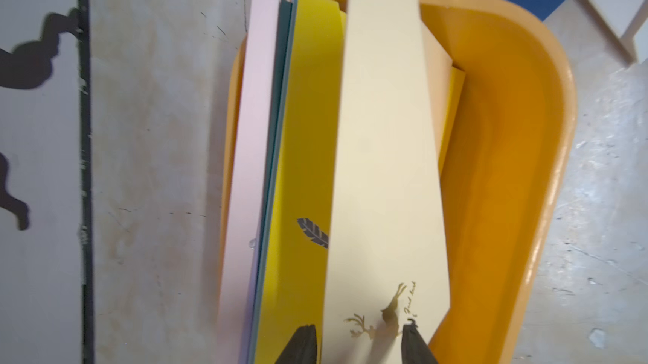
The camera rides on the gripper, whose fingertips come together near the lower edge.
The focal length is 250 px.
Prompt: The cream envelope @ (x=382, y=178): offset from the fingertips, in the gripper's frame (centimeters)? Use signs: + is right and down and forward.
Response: 1.0, -5.7, 1.3

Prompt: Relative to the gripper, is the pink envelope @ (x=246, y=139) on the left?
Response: yes

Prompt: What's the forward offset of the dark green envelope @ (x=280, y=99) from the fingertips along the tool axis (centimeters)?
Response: 6.1

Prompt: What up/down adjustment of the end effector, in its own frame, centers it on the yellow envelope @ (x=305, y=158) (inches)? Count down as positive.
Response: -2.0

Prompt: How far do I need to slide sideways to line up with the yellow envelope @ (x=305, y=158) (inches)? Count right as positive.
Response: -0.9

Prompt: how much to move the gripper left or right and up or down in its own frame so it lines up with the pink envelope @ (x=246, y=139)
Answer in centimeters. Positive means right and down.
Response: -5.2, -5.7

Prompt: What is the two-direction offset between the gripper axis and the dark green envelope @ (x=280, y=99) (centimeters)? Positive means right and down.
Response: -3.3, -7.4

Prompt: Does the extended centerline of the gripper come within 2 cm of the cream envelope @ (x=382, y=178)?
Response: no

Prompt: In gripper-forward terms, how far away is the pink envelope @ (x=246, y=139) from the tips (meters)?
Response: 0.060

